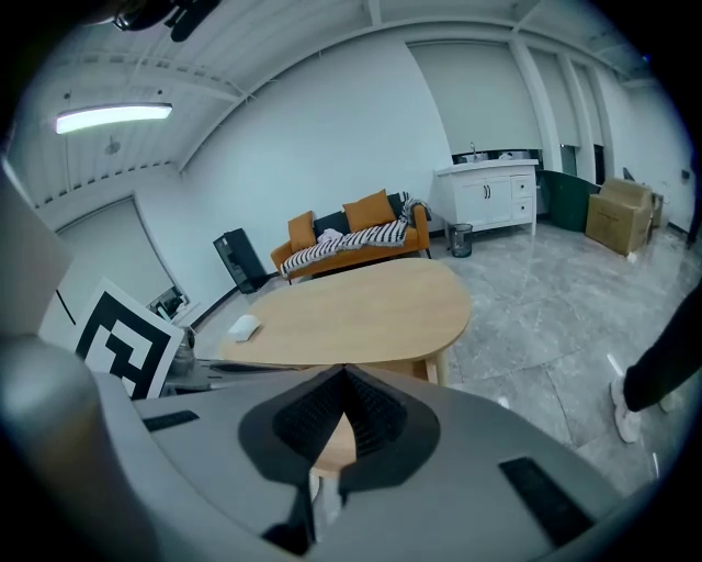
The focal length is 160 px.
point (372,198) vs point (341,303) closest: point (341,303)
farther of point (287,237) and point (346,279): point (287,237)
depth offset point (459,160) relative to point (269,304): 0.7 metres
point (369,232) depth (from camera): 1.6 metres
